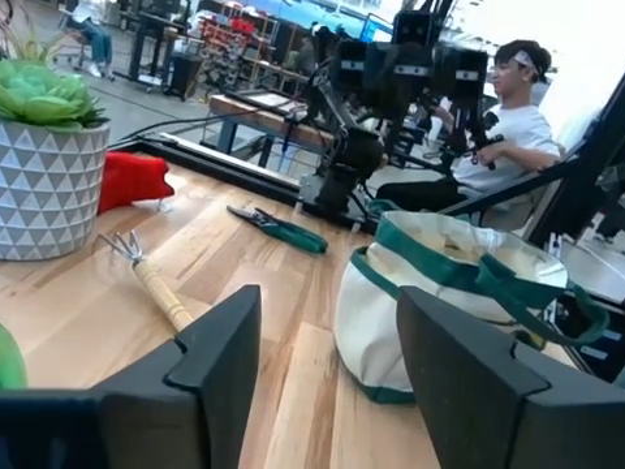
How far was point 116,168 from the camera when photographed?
1.674ft

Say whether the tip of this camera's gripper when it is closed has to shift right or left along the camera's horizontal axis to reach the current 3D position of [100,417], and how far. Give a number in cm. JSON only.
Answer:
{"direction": "left", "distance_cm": 2.2}

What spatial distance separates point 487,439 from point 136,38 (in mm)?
5120

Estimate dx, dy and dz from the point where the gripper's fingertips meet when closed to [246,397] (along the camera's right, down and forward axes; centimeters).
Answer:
(-1.9, 1.5, -2.1)

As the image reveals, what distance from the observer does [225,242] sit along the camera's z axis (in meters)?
0.553

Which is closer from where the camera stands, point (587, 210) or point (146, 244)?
point (146, 244)

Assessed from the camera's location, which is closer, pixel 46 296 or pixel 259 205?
pixel 46 296

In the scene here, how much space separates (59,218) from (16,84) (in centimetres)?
11.8

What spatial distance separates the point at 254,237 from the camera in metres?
0.596

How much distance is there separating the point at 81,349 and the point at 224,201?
404 mm

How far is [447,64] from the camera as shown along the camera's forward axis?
0.535 meters

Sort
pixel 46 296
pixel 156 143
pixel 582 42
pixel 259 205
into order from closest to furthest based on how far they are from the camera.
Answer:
1. pixel 46 296
2. pixel 259 205
3. pixel 156 143
4. pixel 582 42

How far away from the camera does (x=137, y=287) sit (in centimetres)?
40.1

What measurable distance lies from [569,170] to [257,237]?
527 millimetres

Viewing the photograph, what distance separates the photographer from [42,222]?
0.365 meters

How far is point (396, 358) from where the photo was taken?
0.344 m

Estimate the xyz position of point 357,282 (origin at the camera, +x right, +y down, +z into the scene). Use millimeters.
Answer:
(38, 41, 361)

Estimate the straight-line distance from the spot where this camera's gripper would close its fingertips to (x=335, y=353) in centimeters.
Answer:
32.1

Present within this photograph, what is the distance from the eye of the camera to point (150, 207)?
1.873 feet

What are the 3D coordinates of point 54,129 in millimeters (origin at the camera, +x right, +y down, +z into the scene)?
(-213, -87, 336)

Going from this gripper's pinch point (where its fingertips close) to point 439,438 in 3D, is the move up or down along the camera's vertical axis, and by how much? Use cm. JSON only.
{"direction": "down", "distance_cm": 2.0}

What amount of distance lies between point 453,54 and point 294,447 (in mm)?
482

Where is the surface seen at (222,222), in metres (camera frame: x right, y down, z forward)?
(-0.133, -0.018, 0.611)

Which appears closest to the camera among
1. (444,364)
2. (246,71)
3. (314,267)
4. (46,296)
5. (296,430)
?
(444,364)

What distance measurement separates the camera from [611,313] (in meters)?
0.792

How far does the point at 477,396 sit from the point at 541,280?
371 mm
